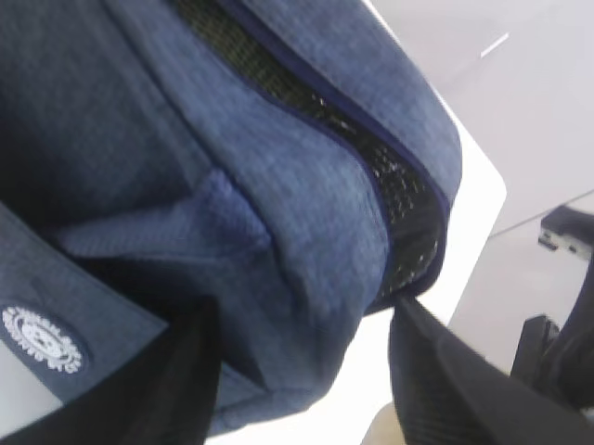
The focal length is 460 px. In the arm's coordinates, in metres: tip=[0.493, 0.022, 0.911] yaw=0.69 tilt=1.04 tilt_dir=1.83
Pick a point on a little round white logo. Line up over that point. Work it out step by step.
Little round white logo: at (35, 334)
Going straight down, the gripper lands at: (305, 327)
Gap right in the picture ~ -0.054 m
Gap up in the picture ~ 0.003 m
Picture right, in the arm's axes = (cos(yaw), sin(yaw)) = (cos(0.69), sin(0.69)) = (0.771, 0.637)
Picture up, in the arm's axes = (-sin(yaw), cos(yaw)) = (-0.637, 0.771)
Move = gap right * picture right + gap up * picture up = -0.054 * (0.771, 0.637) + 0.003 * (-0.637, 0.771) = (-0.044, -0.032) m
Goal = tip + move = (0.493, 0.022) + (-0.044, -0.032) = (0.449, -0.010) m
Length of the move = sqrt((-0.044)**2 + (-0.032)**2) = 0.054 m
Already lined up (within 0.02 m)? 0.054 >= 0.02, so no
